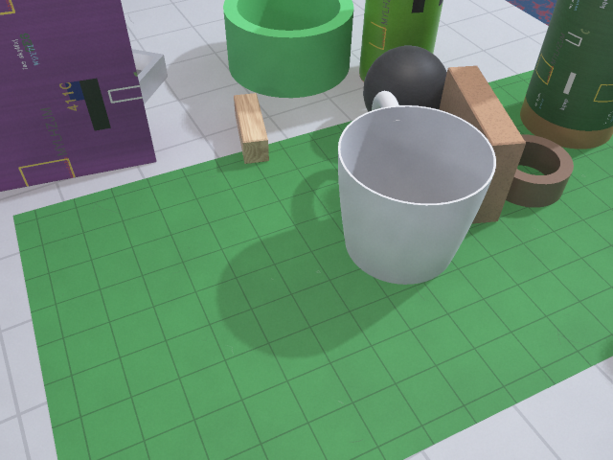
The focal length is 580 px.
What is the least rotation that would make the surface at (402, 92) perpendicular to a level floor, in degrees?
Approximately 28°
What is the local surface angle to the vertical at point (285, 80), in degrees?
Approximately 0°
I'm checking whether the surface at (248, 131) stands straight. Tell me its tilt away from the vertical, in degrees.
Approximately 90°
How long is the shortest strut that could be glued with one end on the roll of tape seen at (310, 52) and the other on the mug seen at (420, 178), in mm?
Approximately 78 millimeters
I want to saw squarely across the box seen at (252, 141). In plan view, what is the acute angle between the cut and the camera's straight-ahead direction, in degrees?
Approximately 79°
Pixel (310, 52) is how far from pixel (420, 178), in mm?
Approximately 132 millimeters
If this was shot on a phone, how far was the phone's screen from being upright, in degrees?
Approximately 47°
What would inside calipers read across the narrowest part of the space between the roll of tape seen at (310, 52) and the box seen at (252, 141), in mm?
Approximately 25 millimeters
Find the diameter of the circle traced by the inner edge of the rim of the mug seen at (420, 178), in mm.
Approximately 74 millimeters
